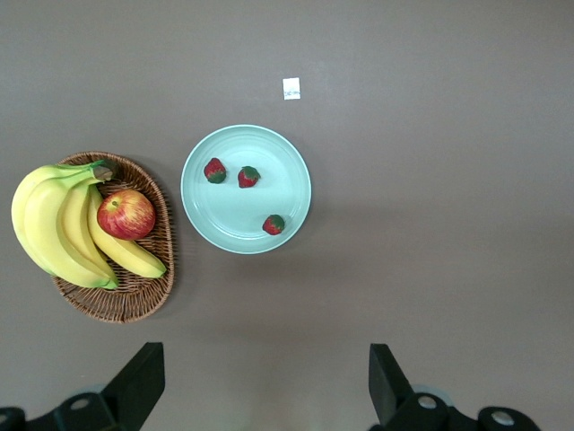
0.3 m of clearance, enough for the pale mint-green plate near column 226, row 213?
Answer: yep
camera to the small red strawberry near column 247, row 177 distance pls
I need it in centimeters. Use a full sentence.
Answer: In camera coordinates, the small red strawberry near column 247, row 177 has a depth of 51.3 cm.
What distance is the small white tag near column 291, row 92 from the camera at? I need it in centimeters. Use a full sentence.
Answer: The camera sees the small white tag near column 291, row 92 at a depth of 51.6 cm.
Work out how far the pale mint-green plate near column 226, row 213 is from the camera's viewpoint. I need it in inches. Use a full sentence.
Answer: Seen from the camera, the pale mint-green plate near column 226, row 213 lies at a depth of 21.9 in.
